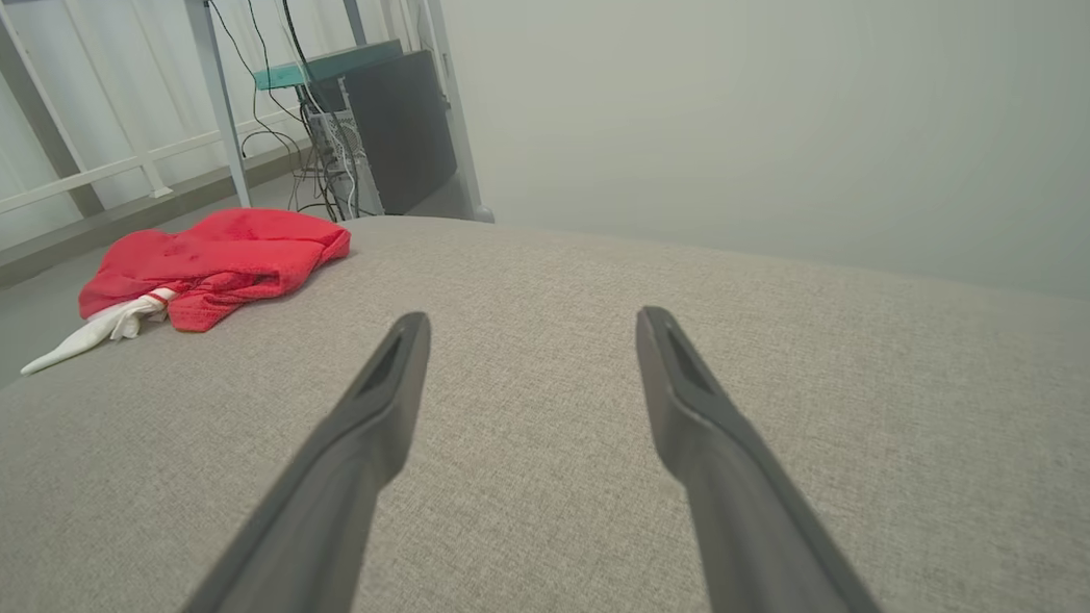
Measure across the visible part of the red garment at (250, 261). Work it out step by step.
Real span ≈ 26.0 cm
Endpoints: (79, 303), (349, 238)
Apparent span = sqrt((349 - 79)^2 + (303 - 238)^2) = 278 px
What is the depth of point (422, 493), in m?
0.227
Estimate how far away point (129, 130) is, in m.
2.122
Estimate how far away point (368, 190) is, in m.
1.627
